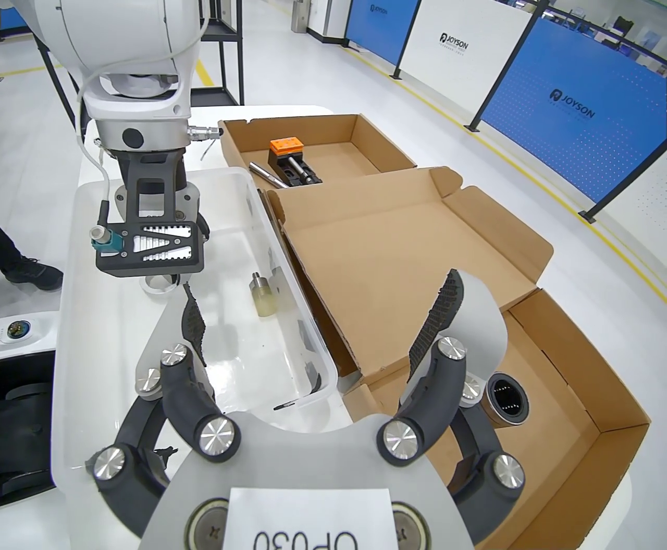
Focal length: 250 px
<question>Distance of the spot at pixel x=317, y=365 relative to the metal rod seen at x=267, y=176?
A: 0.370 m B: 0.225 m C: 0.137 m</question>
<answer>A</answer>
<question>Of the cylindrical bearing seen at x=505, y=400 and the metal rod seen at x=267, y=176, which one is farther from the camera?
A: the cylindrical bearing B: the metal rod</question>
<answer>B</answer>
<question>Determine whether the cardboard box seen at x=417, y=245 is positioned at a distance of less than 0.2 m from the camera.
A: No B: Yes</question>
<answer>A</answer>
<question>whats closer to the camera the spot at pixel x=123, y=359 or the spot at pixel x=436, y=123
A: the spot at pixel x=123, y=359 B: the spot at pixel x=436, y=123</question>
<answer>A</answer>
<question>Looking at this photo, is the spot at pixel x=65, y=209 or the spot at pixel x=317, y=365 farther from where the picture was taken?
A: the spot at pixel x=65, y=209 B: the spot at pixel x=317, y=365</question>
<answer>A</answer>
<question>Depth-wise, which is further back, the spot at pixel x=477, y=89 or the spot at pixel x=196, y=294?
A: the spot at pixel x=196, y=294 B: the spot at pixel x=477, y=89</question>
<answer>B</answer>
